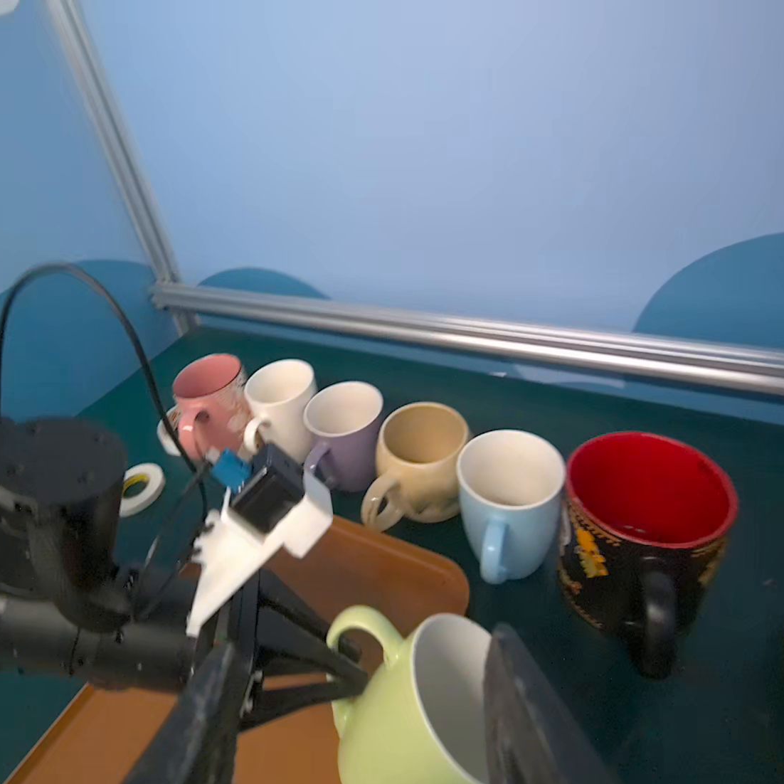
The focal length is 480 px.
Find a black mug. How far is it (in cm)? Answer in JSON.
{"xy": [648, 517], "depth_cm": 39.5}
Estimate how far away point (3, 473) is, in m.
0.205
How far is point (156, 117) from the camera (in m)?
0.732
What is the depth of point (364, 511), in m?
0.444
